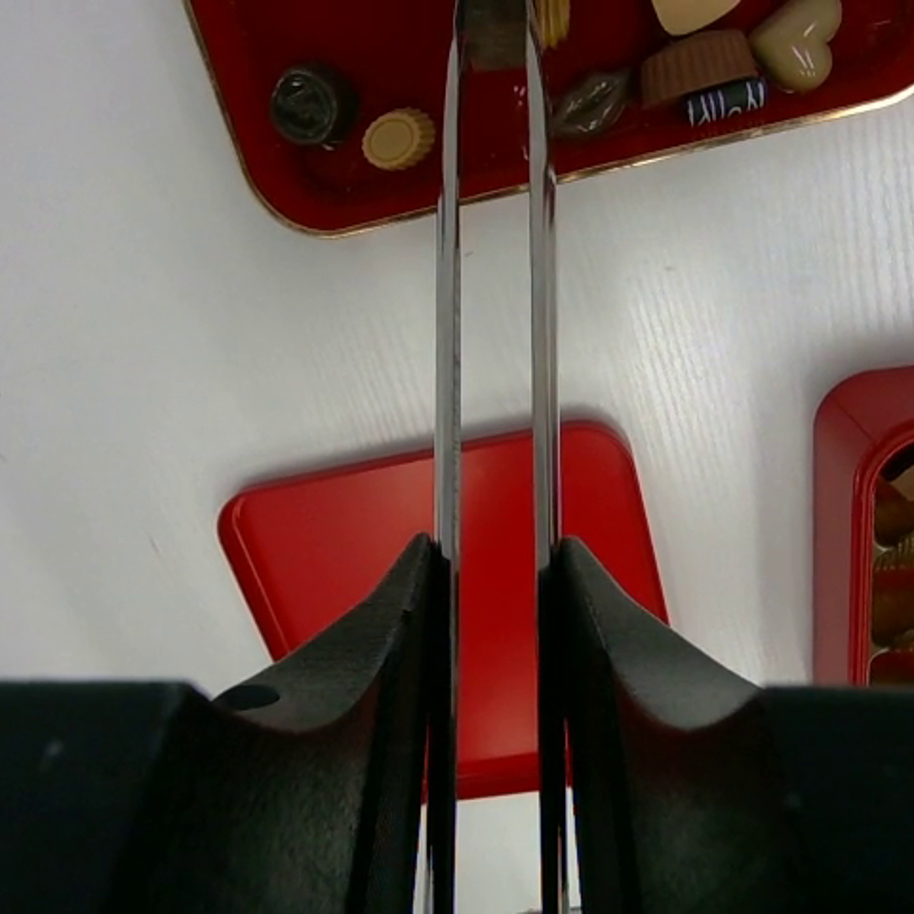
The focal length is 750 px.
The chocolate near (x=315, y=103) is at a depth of 250 mm.
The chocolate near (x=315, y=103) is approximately 28 mm in width.
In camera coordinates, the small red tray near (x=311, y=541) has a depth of 339 mm.
